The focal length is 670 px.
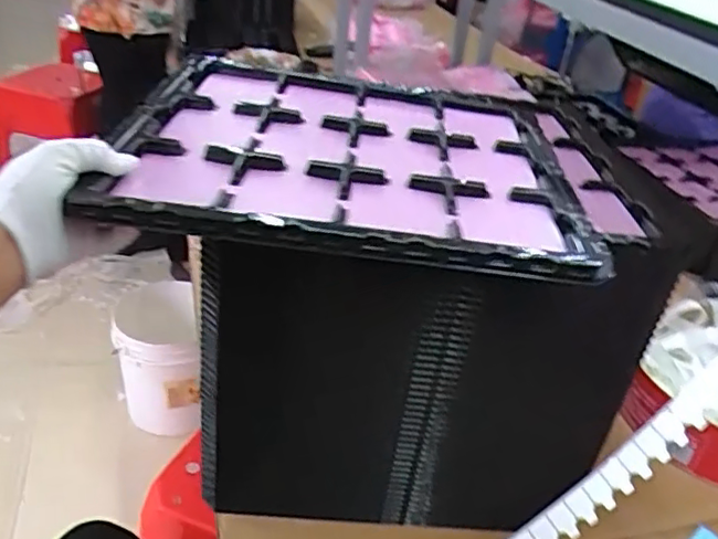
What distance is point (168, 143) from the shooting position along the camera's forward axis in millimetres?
508

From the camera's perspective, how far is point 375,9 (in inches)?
69.06

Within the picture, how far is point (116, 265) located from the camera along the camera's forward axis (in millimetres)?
1837

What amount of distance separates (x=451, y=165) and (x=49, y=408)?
132.8 cm

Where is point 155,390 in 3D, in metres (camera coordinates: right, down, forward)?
(-0.446, 0.265, 1.458)

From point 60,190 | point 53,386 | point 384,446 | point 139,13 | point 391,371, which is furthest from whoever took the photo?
point 53,386

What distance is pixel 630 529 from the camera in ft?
2.251

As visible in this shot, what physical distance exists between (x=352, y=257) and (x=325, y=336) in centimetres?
9.8

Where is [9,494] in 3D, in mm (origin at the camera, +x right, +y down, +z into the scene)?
(-748, 481, 1427)

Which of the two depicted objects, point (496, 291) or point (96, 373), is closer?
point (496, 291)

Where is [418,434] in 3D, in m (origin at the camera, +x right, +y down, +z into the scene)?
(0.054, 0.151, 0.609)

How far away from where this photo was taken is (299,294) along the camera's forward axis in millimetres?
469

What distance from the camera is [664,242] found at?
0.501m

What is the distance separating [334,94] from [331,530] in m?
0.421

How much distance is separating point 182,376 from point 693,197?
1080 millimetres

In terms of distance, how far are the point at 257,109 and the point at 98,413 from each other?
1.201 meters

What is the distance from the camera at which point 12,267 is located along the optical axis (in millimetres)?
387

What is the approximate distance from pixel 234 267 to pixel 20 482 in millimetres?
1283

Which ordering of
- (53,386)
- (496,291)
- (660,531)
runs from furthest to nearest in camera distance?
(53,386), (660,531), (496,291)

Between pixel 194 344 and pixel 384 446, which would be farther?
pixel 194 344

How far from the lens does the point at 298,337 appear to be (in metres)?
0.510

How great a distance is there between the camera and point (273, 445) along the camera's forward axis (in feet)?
1.961

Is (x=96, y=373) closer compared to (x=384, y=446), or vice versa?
(x=384, y=446)
